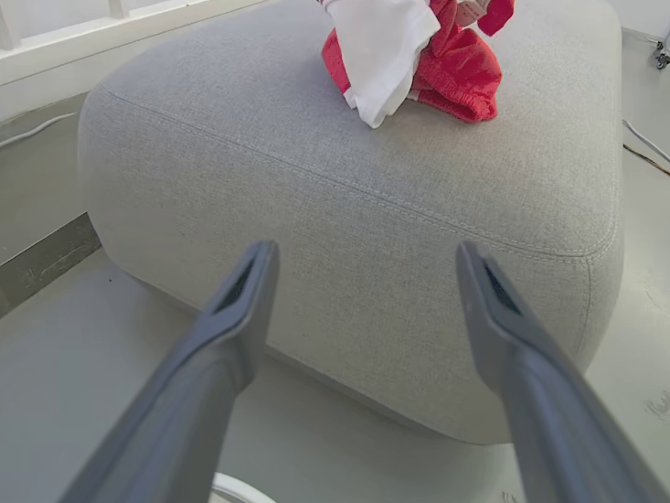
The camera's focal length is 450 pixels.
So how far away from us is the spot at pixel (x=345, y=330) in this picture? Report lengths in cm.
39.5 cm

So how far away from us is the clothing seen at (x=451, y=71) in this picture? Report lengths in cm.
36.3 cm

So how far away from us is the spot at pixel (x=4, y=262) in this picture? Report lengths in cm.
56.1 cm

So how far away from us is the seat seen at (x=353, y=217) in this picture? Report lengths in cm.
34.5 cm

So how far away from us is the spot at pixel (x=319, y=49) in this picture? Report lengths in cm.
44.8 cm

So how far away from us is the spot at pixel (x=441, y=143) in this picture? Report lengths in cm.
36.0 cm

